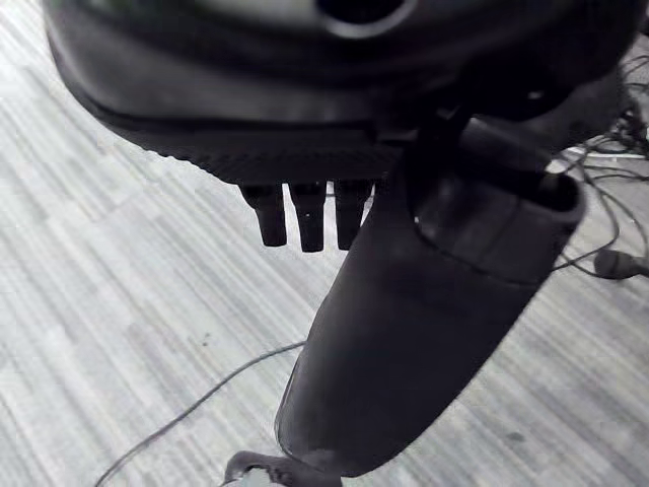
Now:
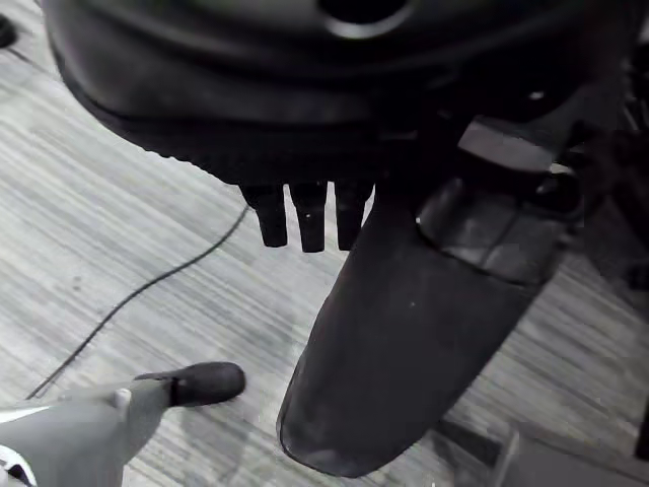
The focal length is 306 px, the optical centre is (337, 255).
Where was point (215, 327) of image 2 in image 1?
hidden
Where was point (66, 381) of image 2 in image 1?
[176, 438]
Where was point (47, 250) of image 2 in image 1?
[189, 302]
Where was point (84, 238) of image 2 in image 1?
[222, 298]
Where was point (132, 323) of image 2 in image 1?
[245, 392]
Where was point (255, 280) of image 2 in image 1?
hidden
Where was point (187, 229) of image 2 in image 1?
[310, 308]
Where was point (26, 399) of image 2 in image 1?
[136, 446]
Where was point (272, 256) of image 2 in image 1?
hidden
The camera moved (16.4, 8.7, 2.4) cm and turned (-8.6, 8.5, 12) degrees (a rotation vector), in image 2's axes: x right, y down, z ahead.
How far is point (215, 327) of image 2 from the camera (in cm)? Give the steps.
Match in image 1: hidden, so can't triangulate
Depth ≈ 58.1 cm
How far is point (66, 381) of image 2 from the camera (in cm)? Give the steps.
Match in image 1: (176, 438)
Lens distortion: small
Corrected for the turn = (176, 438) rotated by (8.6, -8.5, -12) degrees = (169, 425)
Disparity in x = 169 - 66 = 103 px
Pixels from centre = 169 - 337 = -168 px
Depth = (focal length * move right - pixels from centre * move ahead) / disparity = (306 * 16.4 - (-168) * 2.4) / 103 = (5018.4 - (-403.2)) / 103 = 5421.6 / 103 = 52.6 cm
